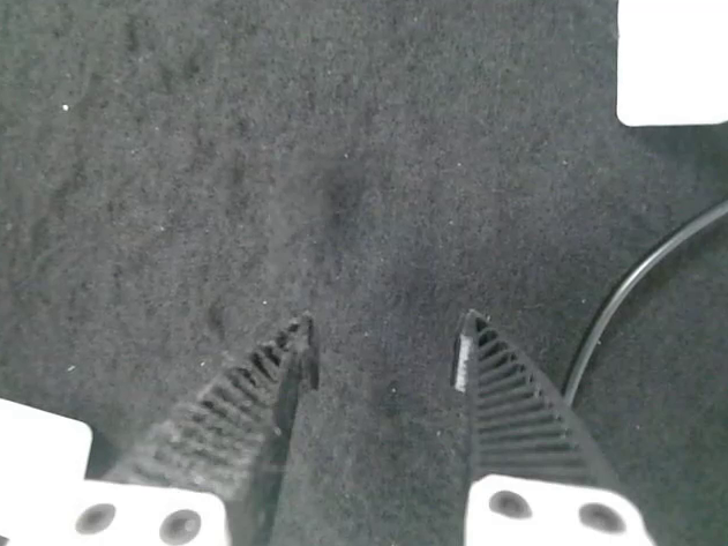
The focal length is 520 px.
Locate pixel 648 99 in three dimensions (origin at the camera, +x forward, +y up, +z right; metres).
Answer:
(0.140, 0.046, 0.075)

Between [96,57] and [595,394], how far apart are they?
17.1 centimetres

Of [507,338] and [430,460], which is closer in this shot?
[507,338]

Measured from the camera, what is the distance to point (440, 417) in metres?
0.150

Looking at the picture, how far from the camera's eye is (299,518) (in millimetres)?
155

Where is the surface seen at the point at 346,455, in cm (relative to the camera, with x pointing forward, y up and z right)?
(15.3, -5.3, -0.5)

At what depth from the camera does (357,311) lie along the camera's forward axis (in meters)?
0.150

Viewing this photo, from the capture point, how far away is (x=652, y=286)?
143mm

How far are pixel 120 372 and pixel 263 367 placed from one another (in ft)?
0.239

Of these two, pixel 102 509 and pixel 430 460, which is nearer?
pixel 102 509

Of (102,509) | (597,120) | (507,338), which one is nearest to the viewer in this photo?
(102,509)

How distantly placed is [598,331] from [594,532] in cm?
8.0

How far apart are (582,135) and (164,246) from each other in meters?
0.122

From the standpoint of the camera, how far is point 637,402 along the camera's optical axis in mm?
145

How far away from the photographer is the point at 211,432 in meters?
0.091

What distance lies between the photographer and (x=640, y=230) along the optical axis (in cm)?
14.2

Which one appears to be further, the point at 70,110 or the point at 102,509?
the point at 70,110

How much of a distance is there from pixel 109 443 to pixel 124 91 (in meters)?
0.105

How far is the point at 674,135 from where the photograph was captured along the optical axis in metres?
0.140

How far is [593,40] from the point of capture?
0.140m

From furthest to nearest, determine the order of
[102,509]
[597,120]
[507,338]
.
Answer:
[597,120] → [507,338] → [102,509]

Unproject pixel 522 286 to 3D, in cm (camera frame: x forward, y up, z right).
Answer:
(14.6, -0.4, 4.4)

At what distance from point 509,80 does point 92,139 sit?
4.75 inches
